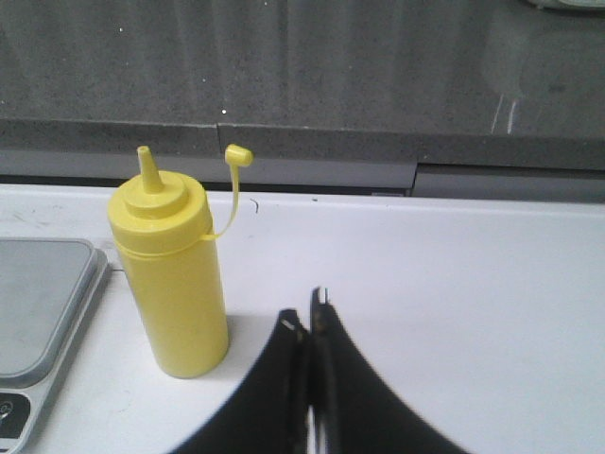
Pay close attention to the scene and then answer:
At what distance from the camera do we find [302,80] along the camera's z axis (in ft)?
1.912

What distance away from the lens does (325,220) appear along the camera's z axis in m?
0.525

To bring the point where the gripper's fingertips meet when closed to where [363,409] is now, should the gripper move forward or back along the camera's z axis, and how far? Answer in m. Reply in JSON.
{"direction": "back", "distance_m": 0.046}

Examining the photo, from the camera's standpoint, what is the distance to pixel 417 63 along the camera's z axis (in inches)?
24.81

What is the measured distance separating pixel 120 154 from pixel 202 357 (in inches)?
10.98

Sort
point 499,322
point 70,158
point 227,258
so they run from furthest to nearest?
point 70,158, point 227,258, point 499,322

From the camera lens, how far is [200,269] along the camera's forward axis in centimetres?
30.5

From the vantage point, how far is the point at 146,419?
1.149ft

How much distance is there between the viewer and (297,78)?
0.590m

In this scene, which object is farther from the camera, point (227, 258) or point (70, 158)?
point (70, 158)

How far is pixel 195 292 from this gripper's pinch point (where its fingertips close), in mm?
211

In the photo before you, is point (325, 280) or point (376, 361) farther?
point (325, 280)

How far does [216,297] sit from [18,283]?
7.47 inches

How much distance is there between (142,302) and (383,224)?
0.957ft

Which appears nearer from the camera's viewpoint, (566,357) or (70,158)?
(566,357)

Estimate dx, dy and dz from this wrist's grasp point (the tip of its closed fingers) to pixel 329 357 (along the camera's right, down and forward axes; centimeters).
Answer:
(0.3, -0.6, -3.0)

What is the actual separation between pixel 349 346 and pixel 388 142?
1.412ft

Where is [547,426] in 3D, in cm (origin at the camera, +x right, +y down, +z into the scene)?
(18.6, 15.7, 35.2)

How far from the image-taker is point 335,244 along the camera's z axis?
0.496 meters

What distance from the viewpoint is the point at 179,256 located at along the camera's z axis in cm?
28.7

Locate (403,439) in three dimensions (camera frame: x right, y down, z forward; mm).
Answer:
(14, 30, 63)

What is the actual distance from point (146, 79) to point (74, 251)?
24.9 cm

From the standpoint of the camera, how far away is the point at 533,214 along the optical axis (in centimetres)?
53.7

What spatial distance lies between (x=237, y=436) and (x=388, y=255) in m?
0.433

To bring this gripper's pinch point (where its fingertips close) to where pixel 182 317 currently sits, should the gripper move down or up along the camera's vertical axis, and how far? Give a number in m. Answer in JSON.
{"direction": "down", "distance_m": 0.038}

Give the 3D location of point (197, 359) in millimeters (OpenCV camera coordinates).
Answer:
(-79, 111, 361)

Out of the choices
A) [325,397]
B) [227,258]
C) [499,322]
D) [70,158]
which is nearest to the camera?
[325,397]
